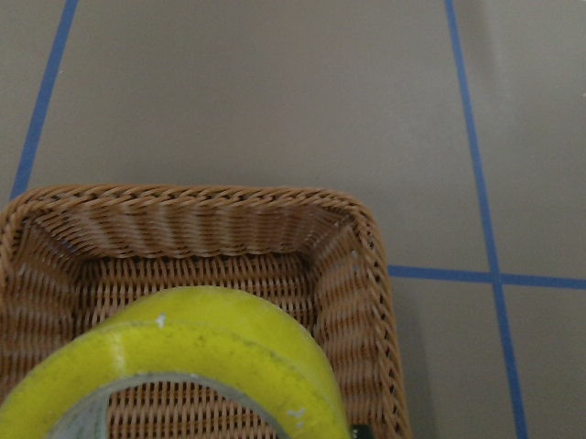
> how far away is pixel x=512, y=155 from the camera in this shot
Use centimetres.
The depth is 43.7 cm.
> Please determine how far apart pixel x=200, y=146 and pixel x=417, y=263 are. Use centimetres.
approx 21.6 cm
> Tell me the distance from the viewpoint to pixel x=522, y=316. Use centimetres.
Around 37.3 cm.
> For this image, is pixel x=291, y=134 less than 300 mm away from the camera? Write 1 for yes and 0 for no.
0
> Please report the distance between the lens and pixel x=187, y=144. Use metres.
Pixel x=187, y=144 sits about 0.370 m away.
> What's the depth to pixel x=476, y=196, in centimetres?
Its depth is about 41.0 cm.
